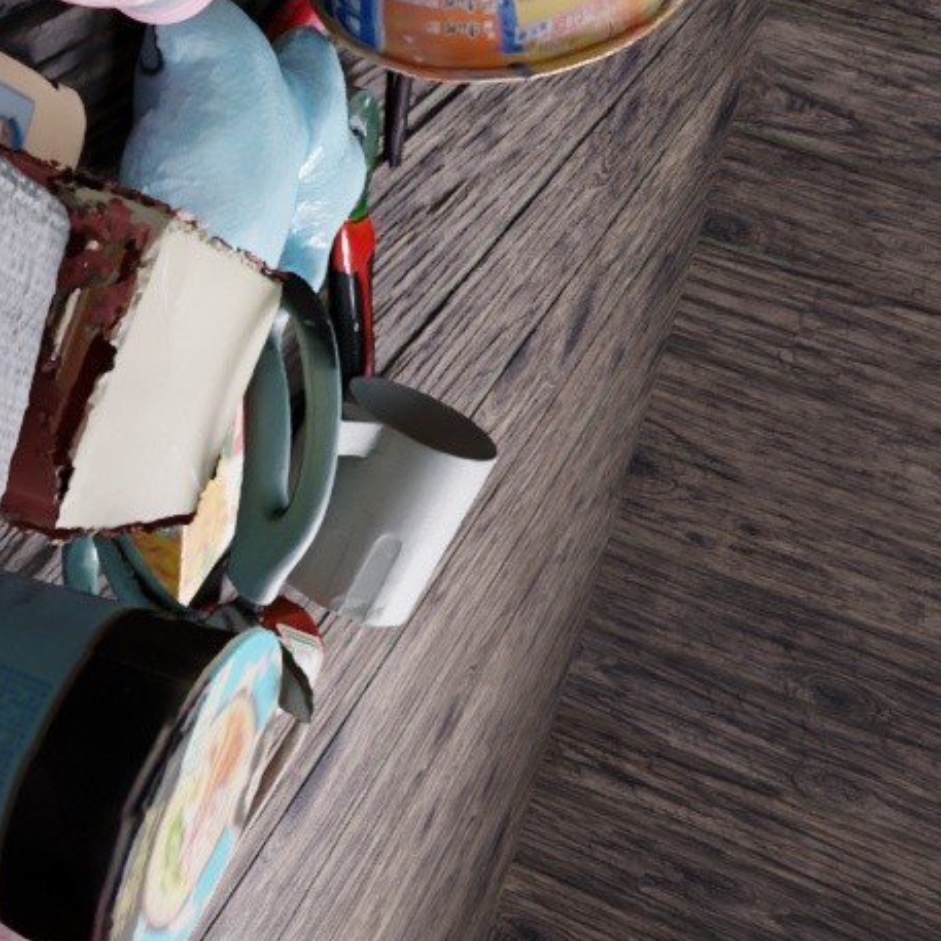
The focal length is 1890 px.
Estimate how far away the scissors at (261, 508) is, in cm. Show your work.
Edge pixels: (293, 275), (91, 591)
Physical size across the view ≈ 12.4 cm
Apparent size = √((293 - 91)² + (591 - 275)²) = 375 px
Distance from the camera = focal length · physical size / apparent size = 1890 · 12.4 / 375 = 62.5 cm
